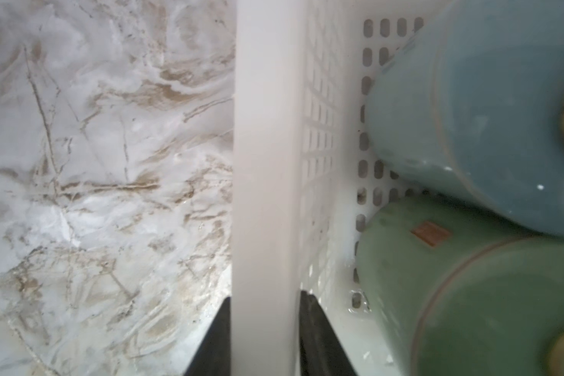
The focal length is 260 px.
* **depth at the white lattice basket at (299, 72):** 2.6 in
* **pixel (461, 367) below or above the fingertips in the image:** below
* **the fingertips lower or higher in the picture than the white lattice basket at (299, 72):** lower
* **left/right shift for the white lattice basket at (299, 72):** right by 0.3 in
